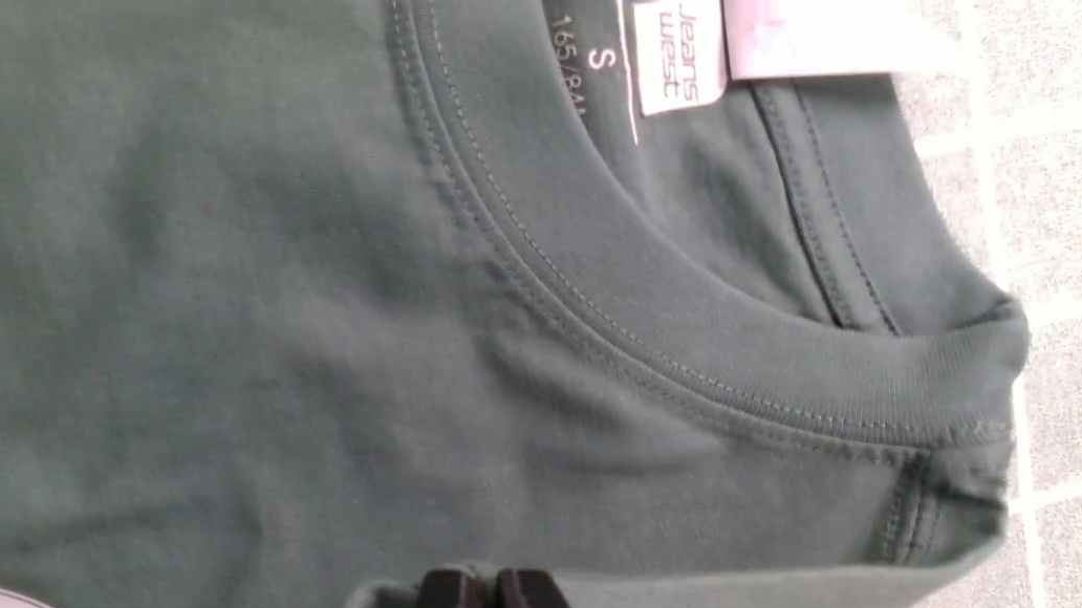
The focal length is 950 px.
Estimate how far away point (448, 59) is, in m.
0.17
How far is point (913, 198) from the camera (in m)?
0.20
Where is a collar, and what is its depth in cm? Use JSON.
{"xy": [709, 347], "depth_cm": 18.9}
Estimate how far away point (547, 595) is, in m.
0.10
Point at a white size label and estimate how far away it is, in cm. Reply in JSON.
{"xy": [682, 53], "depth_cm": 18.2}
